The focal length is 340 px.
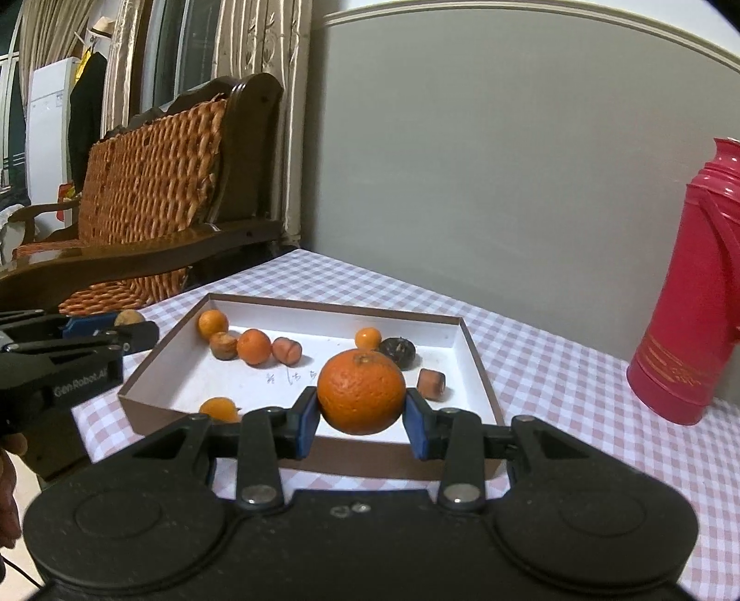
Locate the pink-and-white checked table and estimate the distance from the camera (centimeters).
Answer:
(555, 370), 40.1 centimeters

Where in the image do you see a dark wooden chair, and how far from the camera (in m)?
[153, 184], 0.769 m

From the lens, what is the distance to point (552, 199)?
18.00 inches

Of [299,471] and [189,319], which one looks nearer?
[299,471]

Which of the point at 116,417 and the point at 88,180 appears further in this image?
the point at 88,180

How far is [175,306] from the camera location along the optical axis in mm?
472

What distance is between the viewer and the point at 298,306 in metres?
0.42

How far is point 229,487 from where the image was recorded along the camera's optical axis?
229 mm

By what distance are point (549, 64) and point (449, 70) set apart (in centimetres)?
17.6

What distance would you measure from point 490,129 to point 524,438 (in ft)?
1.80

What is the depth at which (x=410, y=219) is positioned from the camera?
62.5cm

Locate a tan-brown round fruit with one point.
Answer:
[223, 346]

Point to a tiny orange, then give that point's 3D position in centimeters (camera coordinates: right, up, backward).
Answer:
(368, 338), at (0.8, -2.8, -39.7)

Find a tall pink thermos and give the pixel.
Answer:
(689, 296)

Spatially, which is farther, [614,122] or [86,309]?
[86,309]

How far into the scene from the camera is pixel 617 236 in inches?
16.09

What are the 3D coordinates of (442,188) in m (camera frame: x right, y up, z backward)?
(0.142, 0.220, -0.567)

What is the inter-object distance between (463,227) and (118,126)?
1.68m

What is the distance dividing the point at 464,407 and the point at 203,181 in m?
0.64

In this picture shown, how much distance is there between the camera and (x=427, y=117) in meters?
0.53

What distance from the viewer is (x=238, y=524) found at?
0.155 feet

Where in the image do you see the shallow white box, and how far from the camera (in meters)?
(476, 364), 0.340 meters

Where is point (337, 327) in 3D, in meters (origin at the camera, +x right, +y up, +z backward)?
(-0.029, -0.017, -0.425)
